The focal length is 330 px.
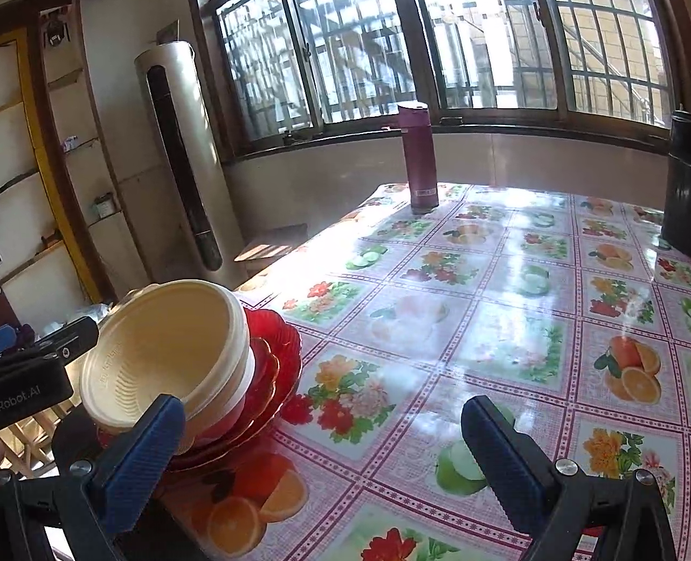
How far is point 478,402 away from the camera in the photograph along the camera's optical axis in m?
0.10

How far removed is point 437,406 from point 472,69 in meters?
1.50

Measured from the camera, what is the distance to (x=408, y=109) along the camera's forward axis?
0.58 m

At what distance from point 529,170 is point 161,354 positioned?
1387 mm

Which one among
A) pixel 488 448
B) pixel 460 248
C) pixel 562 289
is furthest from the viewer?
pixel 460 248

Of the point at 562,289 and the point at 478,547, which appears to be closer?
the point at 478,547

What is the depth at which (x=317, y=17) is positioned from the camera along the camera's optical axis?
1369 mm

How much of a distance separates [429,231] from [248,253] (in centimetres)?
105.8

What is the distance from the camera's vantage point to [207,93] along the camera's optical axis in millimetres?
1773

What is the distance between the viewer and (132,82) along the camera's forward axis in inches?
57.00

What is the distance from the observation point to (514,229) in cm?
51.8

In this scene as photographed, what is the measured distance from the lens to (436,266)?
1.462ft

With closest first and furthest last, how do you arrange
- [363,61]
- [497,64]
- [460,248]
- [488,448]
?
1. [488,448]
2. [460,248]
3. [497,64]
4. [363,61]

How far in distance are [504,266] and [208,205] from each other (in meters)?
1.78

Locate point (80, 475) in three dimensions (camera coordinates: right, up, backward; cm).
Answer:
(-6.3, -4.6, -5.0)

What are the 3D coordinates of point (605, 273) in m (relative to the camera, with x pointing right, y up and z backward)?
(0.355, 0.016, -0.350)

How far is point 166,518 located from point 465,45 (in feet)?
5.60

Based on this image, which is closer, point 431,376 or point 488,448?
point 488,448

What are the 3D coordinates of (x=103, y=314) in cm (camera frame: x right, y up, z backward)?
(-121.4, -15.3, -134.8)

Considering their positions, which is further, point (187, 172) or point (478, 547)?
point (187, 172)

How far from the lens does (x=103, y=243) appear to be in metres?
1.57

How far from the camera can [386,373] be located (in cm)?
28.6

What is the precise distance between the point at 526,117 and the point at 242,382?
148.4 cm
